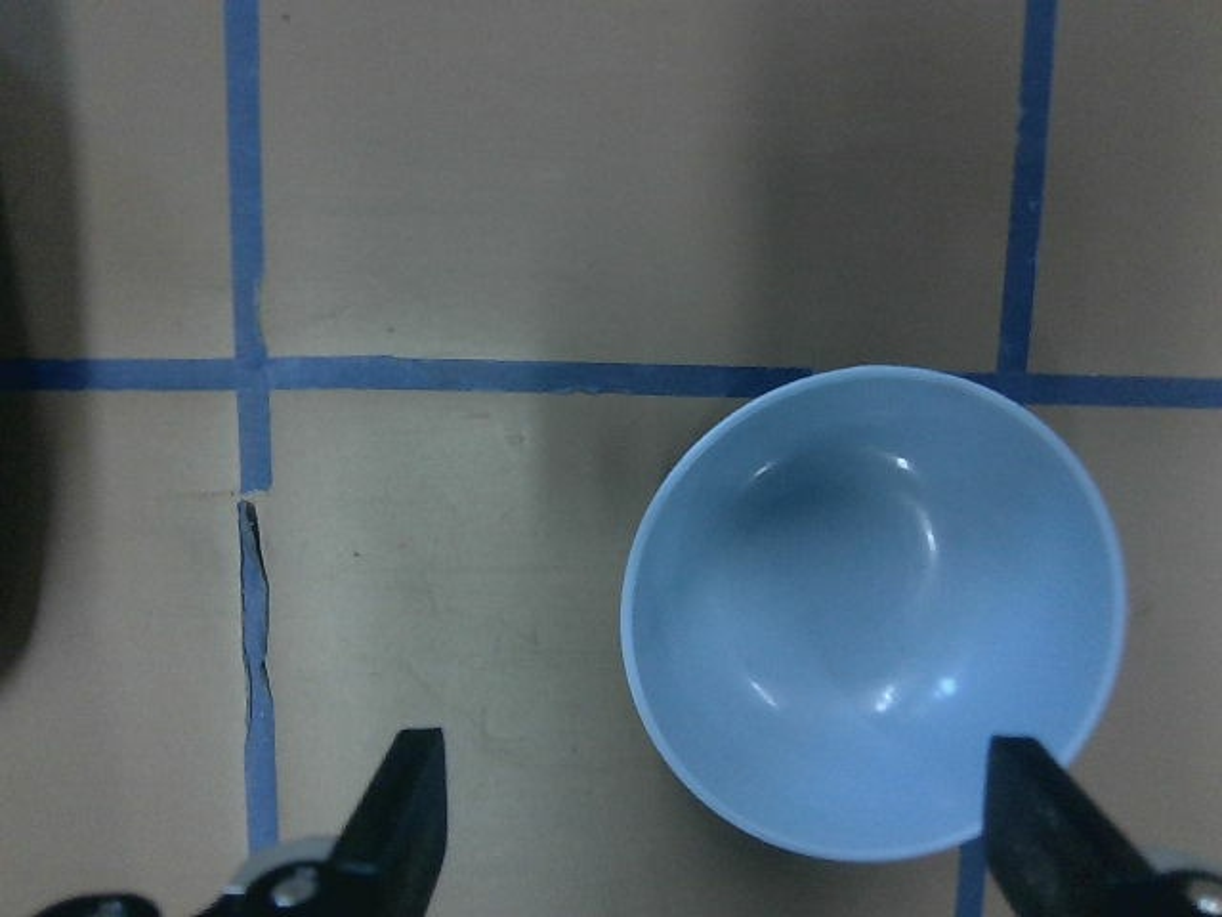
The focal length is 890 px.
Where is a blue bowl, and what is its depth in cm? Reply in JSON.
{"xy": [875, 577], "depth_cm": 28.6}
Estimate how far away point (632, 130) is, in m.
0.270
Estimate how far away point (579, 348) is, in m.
0.280
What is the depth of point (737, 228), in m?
0.275
